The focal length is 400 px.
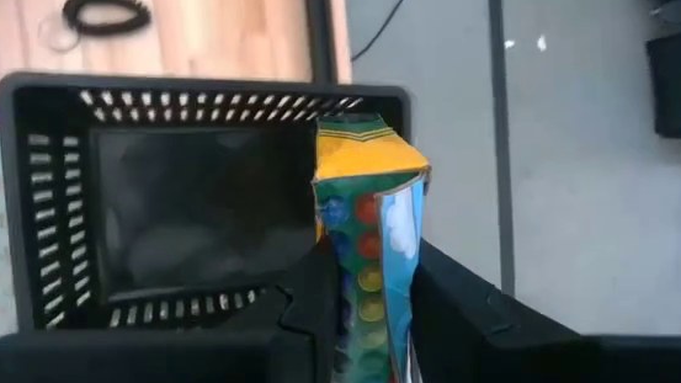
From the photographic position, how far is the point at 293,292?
0.234 ft

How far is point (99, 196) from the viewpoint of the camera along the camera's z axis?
18.4 centimetres

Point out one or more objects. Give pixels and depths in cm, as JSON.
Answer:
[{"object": "end basket", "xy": [196, 193], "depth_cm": 20.2}, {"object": "crayon box", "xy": [368, 225], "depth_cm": 8.4}]

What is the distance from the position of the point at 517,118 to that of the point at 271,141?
154.8 cm

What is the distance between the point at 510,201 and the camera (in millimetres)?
1556

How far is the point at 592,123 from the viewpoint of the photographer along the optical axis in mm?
1714

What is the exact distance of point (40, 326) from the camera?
14.0 cm

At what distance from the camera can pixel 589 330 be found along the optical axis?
69.62 inches

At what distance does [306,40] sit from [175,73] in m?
0.122

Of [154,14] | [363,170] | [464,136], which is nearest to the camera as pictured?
[363,170]

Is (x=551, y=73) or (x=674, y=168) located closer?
(x=551, y=73)

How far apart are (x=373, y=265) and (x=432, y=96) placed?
139.7cm

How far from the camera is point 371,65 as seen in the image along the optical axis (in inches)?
51.36

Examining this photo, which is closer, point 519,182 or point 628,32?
point 519,182

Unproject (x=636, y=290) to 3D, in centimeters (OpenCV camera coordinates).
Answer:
(139.8, 46.5, 187.8)

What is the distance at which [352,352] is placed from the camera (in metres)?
0.088

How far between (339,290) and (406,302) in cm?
1.5

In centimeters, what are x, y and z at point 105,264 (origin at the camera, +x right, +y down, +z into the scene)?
(-11.1, 3.4, 18.7)
